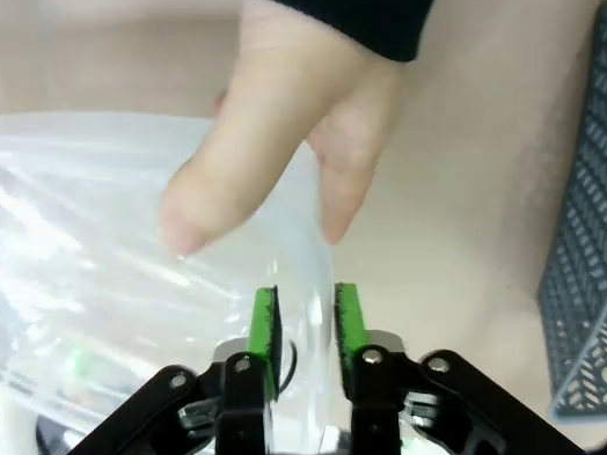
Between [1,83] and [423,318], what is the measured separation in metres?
0.483

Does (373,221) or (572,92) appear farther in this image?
(373,221)

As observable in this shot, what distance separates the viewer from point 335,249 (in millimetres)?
360

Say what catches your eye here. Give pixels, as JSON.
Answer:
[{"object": "tub wall", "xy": [304, 266]}]

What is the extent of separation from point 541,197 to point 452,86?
0.382 ft

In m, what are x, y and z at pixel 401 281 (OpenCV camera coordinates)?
(0.087, 0.049, 0.366)

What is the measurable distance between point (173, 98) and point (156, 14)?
6.9cm

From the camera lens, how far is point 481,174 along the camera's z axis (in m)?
0.296

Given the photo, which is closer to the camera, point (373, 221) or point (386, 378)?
point (386, 378)

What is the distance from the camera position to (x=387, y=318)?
0.394 meters

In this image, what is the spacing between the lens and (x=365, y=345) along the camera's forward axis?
0.119m

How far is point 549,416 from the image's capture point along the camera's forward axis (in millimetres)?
255

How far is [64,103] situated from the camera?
33.2 cm

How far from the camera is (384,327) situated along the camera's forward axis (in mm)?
400

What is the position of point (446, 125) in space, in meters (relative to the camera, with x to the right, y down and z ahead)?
(0.102, -0.072, 0.281)

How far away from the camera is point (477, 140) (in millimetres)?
282

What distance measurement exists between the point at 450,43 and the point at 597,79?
4.27 inches

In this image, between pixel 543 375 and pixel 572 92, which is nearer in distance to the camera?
pixel 572 92
